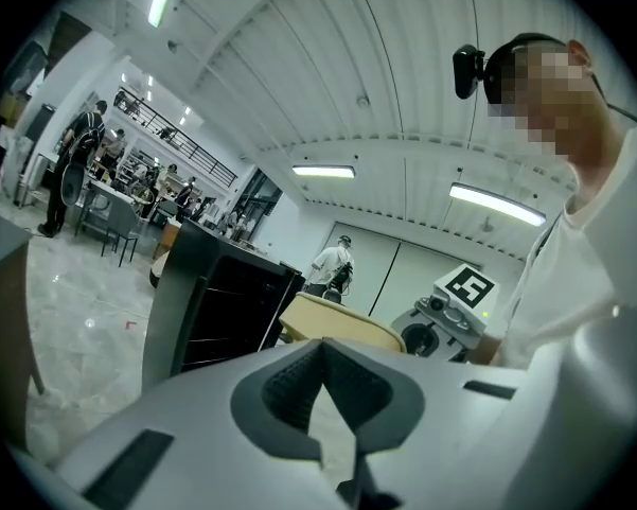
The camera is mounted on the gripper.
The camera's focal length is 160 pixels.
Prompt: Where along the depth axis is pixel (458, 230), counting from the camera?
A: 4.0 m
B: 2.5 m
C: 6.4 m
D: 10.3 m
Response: B: 2.5 m

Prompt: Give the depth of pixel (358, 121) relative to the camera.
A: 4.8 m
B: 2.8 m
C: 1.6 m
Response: C: 1.6 m

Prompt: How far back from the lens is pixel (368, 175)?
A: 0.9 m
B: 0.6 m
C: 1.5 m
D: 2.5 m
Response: D: 2.5 m

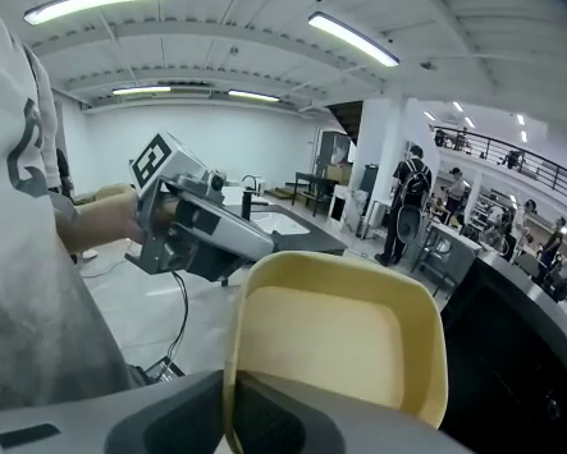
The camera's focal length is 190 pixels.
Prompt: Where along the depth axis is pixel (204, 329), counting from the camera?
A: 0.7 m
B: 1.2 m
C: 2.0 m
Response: B: 1.2 m

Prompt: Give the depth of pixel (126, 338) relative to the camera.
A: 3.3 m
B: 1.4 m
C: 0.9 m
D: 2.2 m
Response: C: 0.9 m

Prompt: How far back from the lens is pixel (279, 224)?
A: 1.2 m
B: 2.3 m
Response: A: 1.2 m

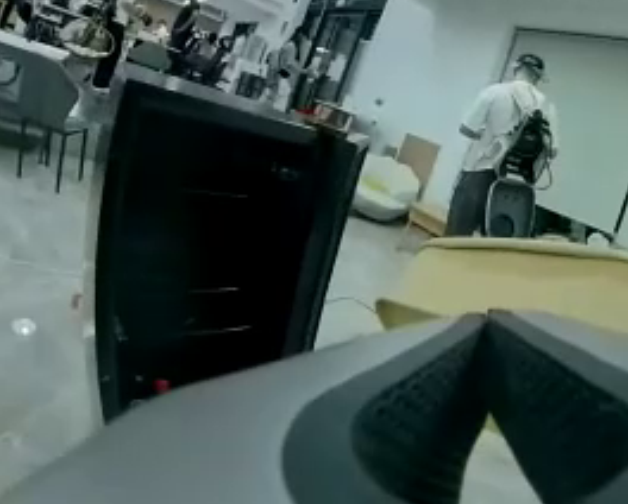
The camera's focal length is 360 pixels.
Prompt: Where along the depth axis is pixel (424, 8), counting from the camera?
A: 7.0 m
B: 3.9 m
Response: B: 3.9 m

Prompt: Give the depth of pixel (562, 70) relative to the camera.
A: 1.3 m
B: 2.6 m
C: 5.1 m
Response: B: 2.6 m

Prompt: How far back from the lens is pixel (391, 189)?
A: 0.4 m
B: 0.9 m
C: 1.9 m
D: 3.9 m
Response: D: 3.9 m

